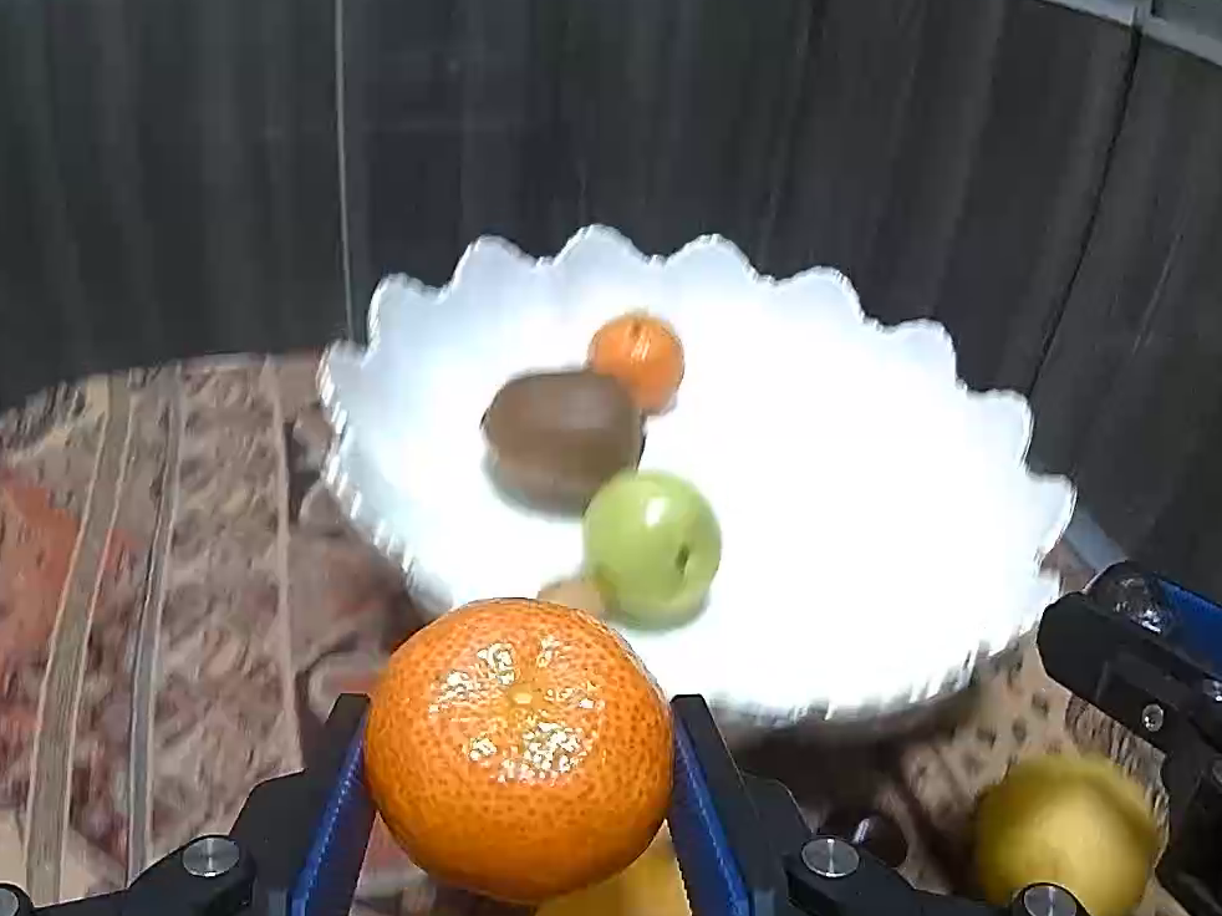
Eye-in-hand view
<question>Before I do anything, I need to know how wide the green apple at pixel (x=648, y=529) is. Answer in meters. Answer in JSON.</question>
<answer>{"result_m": 0.046}</answer>
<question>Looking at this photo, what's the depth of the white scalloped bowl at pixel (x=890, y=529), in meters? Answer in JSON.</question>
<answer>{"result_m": 0.298}</answer>
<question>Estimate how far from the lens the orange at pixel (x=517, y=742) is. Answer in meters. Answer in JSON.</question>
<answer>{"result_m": 0.093}</answer>
